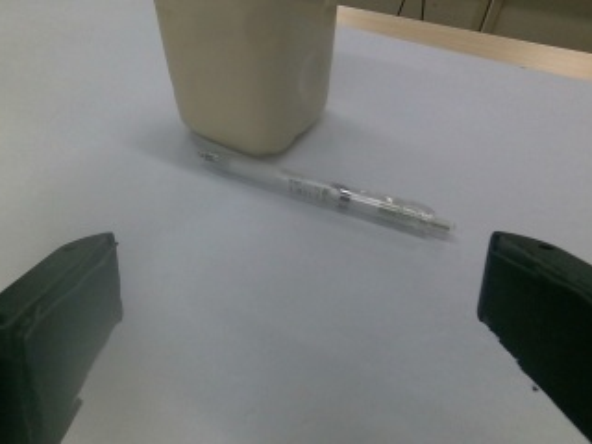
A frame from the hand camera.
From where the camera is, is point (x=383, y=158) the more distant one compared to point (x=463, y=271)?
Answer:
yep
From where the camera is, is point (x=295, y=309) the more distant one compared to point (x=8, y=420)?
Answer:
yep
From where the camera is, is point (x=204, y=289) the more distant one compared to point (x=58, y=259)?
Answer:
yep
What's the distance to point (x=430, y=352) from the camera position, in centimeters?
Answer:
16.7 centimeters
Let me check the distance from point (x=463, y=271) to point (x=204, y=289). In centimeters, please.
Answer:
12.1 centimeters
